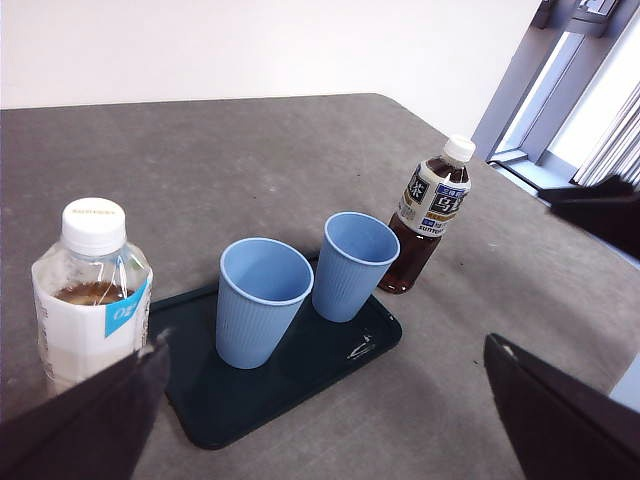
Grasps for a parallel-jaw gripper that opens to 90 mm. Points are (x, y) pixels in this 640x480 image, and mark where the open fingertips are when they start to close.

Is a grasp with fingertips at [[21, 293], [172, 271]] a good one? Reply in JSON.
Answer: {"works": false, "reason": "slips"}

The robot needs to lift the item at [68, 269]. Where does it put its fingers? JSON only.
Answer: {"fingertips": [[36, 246], [148, 244]]}

